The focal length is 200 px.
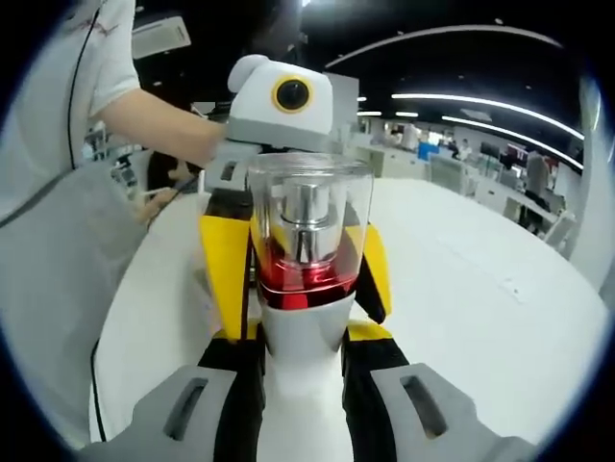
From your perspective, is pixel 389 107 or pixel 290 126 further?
pixel 389 107

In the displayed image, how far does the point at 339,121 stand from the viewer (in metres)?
4.121

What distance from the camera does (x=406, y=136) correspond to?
396.5 centimetres

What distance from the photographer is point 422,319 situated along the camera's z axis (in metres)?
0.192

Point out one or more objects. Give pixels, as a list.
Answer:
- table (480,289)

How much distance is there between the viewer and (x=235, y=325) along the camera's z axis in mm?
71

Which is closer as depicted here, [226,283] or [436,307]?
[226,283]

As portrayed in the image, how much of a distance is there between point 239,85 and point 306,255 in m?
0.147

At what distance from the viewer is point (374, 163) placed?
311.4cm

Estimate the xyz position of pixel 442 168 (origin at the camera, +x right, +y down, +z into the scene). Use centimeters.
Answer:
(130.4, -59.0, 153.2)

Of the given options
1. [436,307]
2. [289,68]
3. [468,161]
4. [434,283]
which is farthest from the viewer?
[468,161]

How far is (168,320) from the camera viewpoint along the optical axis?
0.177m

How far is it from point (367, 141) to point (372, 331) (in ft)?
12.868

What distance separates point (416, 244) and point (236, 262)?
35.4 centimetres

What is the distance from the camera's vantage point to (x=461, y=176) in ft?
4.412

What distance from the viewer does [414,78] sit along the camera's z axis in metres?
3.099

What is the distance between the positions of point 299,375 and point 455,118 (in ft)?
19.086

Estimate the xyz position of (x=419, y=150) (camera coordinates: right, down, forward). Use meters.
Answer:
(1.567, -1.099, 2.292)
